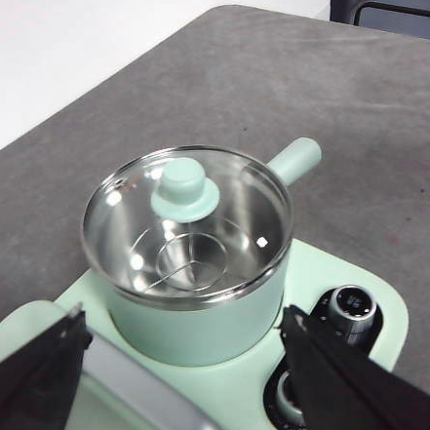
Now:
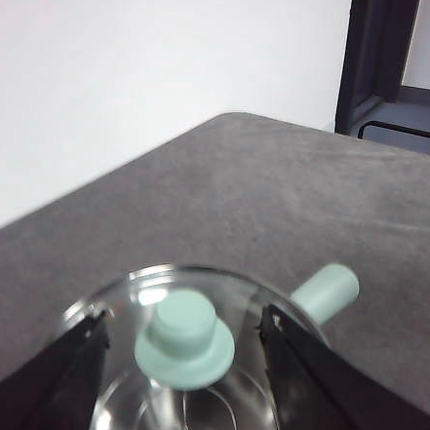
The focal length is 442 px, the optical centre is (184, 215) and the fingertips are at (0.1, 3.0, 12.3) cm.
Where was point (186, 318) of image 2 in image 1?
[183, 173]
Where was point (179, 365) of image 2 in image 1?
[181, 207]
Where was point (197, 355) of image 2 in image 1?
[193, 200]
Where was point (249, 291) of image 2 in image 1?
[232, 161]
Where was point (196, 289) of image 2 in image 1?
[191, 158]
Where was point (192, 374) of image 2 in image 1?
[190, 212]
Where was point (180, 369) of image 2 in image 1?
[182, 210]
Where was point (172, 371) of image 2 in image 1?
[176, 212]
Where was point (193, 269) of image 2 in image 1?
[189, 149]
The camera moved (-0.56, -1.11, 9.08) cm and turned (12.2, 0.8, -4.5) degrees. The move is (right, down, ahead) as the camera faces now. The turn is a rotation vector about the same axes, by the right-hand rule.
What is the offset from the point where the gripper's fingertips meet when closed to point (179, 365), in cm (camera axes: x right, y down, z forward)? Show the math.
In image 1: (181, 207)
Lens distortion: small
Corrected for the turn = (181, 207) rotated by (-12.2, -0.8, 4.5) degrees = (172, 302)
Parallax in y = 302 − 365 = -63 px
Pixels from centre = 302 − 215 = 87 px
Depth = (focal length × move down − pixels from centre × move ahead) / parallax = (442 × (-1.11) − 87 × 9.08) / (-63) = (-490.62 − 789.96) / (-63) = -1280.58 / (-63) = 20.3 cm
Right of the camera = (x − centre x) × depth / focal length = (179 − 184) × 20.3 / 442 = -0.2 cm
Down from the camera = (y − centre y) × depth / focal length = (365 − 215) × 20.3 / 442 = 6.9 cm
Offset = (right, down, depth) − fingertips = (-0.2, 6.9, 20.3) − (0.1, 3.0, 12.3) = (-0.3, 3.9, 8.0) cm
Is that point where the fingertips would close? no
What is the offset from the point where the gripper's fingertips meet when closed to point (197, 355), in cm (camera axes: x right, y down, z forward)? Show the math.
In image 1: (193, 200)
Lens distortion: small
Corrected for the turn = (193, 200) rotated by (-12.2, -0.8, 4.5) degrees = (184, 295)
Parallax in y = 295 − 355 = -60 px
Pixels from centre = 295 − 215 = 80 px
Depth = (focal length × move down − pixels from centre × move ahead) / parallax = (442 × (-1.11) − 80 × 9.08) / (-60) = (-490.62 − 726.4) / (-60) = -1217.02 / (-60) = 20.3 cm
Right of the camera = (x − centre x) × depth / focal length = (197 − 184) × 20.3 / 442 = 0.6 cm
Down from the camera = (y − centre y) × depth / focal length = (355 − 215) × 20.3 / 442 = 6.4 cm
Offset = (right, down, depth) − fingertips = (0.6, 6.4, 20.3) − (0.1, 3.0, 12.3) = (0.5, 3.4, 8.0) cm
Is that point where the fingertips would close? no
